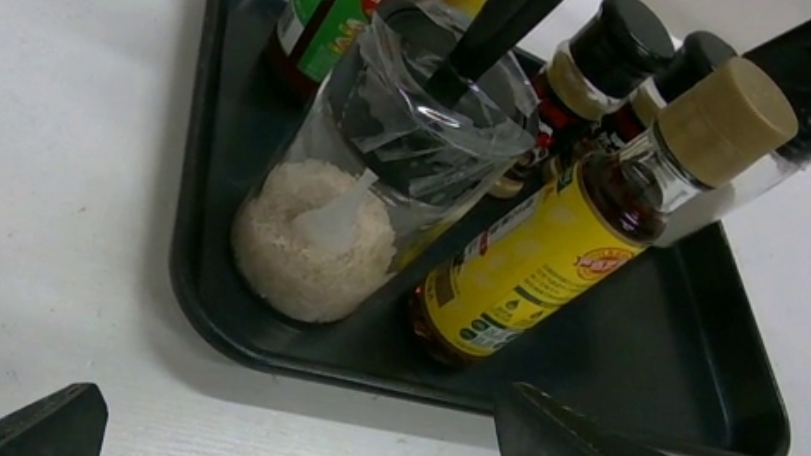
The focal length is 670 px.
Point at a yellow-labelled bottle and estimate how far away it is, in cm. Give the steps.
Location: (596, 215)
Endpoints: (421, 338), (778, 88)
Apparent size = √((778 - 421)² + (338 - 88)²) = 436 px
Actual size ≈ 14.7 cm
Distance from the camera = focal length × actual size / apparent size = 670 × 14.7 / 436 = 22.6 cm
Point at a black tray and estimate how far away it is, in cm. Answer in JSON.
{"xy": [658, 357], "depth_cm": 36.9}
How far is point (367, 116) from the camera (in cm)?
18.6
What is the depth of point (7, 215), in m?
0.230
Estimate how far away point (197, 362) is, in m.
0.240
